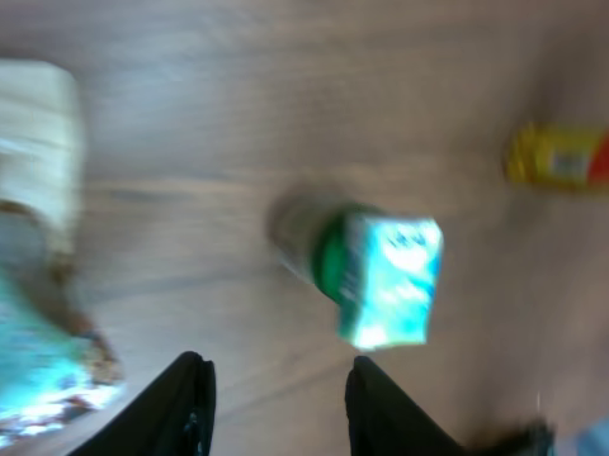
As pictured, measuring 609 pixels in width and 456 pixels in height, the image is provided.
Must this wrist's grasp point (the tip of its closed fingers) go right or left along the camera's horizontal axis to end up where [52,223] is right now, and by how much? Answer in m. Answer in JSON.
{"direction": "left", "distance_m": 0.137}

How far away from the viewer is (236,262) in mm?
307

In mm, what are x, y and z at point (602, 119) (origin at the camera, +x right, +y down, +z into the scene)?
(327, -120, 474)

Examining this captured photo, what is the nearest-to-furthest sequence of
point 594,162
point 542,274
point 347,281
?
point 347,281
point 594,162
point 542,274

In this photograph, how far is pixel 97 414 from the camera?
0.935 feet

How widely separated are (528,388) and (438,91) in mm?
416

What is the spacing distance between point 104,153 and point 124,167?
1.4cm

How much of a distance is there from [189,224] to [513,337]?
416 mm

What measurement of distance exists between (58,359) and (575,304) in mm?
586

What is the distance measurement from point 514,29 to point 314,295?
29.6 cm

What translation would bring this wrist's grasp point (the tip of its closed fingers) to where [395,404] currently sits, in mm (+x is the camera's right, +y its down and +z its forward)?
(23, -4, -25)

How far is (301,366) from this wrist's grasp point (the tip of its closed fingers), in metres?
0.28

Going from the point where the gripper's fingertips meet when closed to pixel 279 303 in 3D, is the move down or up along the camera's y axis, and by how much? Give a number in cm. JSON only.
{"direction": "down", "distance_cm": 2.7}

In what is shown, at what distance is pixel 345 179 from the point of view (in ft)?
1.10

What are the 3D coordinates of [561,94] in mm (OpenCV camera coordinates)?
(258, -135, 431)

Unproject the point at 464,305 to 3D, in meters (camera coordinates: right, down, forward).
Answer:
(0.168, 0.082, 0.446)

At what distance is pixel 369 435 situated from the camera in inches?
3.00

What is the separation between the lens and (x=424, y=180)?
37.4cm

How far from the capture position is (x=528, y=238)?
0.47 m

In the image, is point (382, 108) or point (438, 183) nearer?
point (382, 108)

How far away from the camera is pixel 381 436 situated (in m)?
0.07

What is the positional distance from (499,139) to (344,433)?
0.32 meters

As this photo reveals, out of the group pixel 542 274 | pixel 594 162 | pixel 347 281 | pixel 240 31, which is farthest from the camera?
pixel 542 274

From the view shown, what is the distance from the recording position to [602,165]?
35.6cm

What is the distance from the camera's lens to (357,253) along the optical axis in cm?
22.7

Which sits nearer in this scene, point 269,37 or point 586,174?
point 269,37

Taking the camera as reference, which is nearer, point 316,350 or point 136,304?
point 136,304
